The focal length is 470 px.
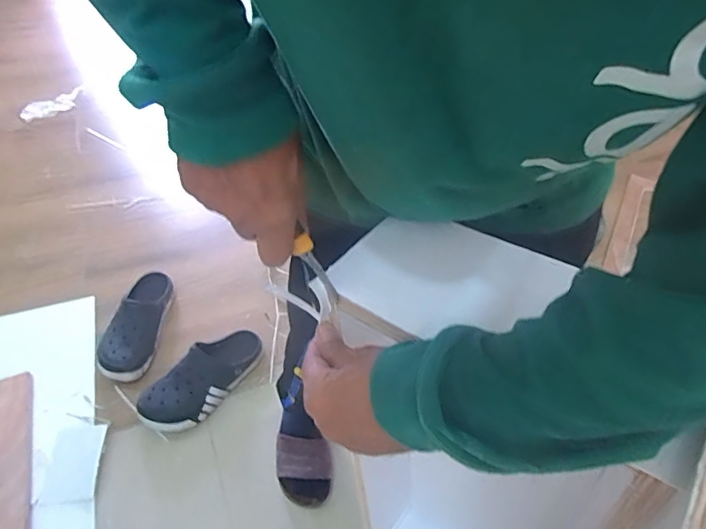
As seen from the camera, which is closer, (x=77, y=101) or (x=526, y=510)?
(x=526, y=510)

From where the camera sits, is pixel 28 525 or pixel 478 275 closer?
pixel 478 275

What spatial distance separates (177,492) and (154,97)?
819mm

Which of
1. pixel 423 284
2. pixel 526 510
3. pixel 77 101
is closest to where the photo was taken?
pixel 423 284

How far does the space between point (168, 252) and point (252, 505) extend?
0.66m

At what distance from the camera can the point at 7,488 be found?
83.6 cm

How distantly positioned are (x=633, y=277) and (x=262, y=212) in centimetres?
21.4

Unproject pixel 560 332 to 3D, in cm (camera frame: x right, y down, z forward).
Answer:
(10.5, 3.5, 23.9)

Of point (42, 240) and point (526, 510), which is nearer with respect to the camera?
point (526, 510)

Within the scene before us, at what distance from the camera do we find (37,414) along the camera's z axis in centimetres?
93.5

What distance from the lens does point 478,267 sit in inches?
14.53

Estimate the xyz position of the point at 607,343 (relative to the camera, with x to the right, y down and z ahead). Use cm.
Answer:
(11.6, 3.6, 21.4)

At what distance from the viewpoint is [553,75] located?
0.600 feet

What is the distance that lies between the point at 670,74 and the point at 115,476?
1001mm

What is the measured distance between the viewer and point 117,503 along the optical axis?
0.84 m

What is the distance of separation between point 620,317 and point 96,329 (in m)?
1.11

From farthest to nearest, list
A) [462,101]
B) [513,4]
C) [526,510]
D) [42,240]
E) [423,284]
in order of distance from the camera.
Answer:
[42,240]
[526,510]
[423,284]
[462,101]
[513,4]

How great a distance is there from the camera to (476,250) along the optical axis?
383mm

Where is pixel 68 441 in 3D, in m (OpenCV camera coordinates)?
(-0.531, 0.332, 0.897)

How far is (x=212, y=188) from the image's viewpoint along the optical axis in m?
0.30

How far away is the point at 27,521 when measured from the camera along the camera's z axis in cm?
80.7

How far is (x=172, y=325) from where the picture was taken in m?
1.10

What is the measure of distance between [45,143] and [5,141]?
0.11 meters
